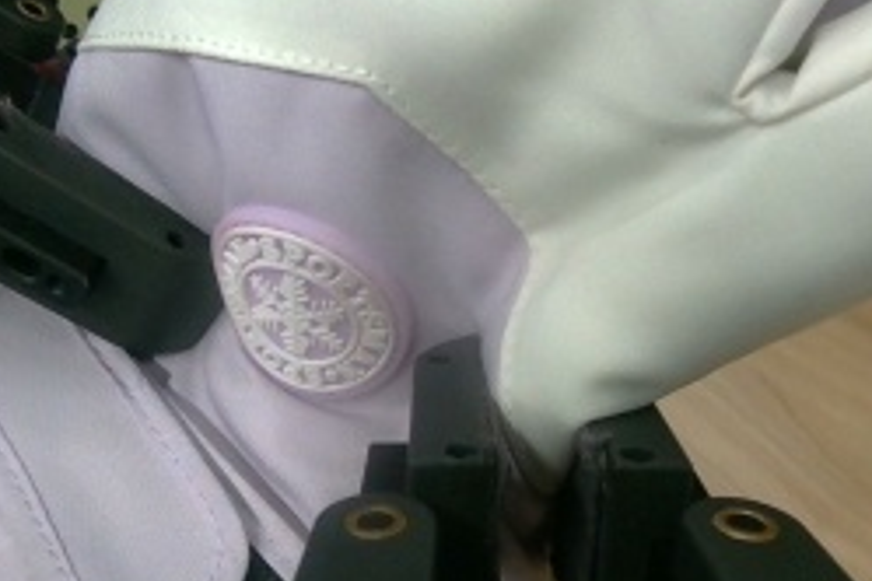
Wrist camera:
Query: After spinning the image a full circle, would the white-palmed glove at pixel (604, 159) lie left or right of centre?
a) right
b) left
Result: a) right
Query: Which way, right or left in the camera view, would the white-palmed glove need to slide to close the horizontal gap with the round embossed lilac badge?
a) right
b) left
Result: b) left
